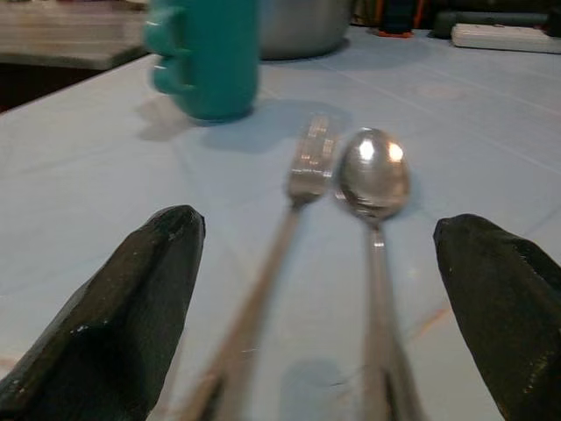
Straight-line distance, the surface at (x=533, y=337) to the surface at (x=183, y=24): 0.25 metres.
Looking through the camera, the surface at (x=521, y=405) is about 0.07 metres away.
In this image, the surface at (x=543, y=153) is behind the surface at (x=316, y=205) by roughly 0.06 metres.
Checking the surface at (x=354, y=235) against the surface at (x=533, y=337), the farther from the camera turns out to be the surface at (x=354, y=235).
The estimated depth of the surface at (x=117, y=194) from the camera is 0.21 metres.
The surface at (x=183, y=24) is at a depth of 0.24 metres.
